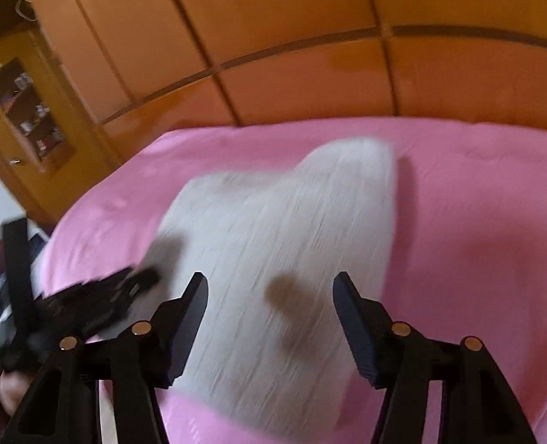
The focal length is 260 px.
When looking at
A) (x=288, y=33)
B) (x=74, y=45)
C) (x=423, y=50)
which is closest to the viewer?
(x=423, y=50)

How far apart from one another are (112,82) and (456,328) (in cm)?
100.2

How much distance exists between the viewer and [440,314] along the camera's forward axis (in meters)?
0.164

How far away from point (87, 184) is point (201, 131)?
130.0cm

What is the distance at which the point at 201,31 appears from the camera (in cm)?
43.5

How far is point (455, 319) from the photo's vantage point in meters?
0.155

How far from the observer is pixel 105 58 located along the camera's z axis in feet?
1.909

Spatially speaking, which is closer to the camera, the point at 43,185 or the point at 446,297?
the point at 446,297

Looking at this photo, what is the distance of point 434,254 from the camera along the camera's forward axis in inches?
7.90

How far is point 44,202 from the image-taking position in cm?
124.7

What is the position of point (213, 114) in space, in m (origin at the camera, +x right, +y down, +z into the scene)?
(-0.150, -0.270, 0.611)

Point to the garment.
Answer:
(280, 235)

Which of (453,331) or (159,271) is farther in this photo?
(159,271)

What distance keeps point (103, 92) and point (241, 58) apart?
62.8 cm

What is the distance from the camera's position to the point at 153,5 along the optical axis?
404 millimetres

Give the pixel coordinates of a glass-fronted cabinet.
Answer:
(27, 114)

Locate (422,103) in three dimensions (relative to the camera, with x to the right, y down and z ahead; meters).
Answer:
(0.261, -0.202, 0.370)

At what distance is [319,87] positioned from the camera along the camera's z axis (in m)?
0.449

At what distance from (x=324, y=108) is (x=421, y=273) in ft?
1.284
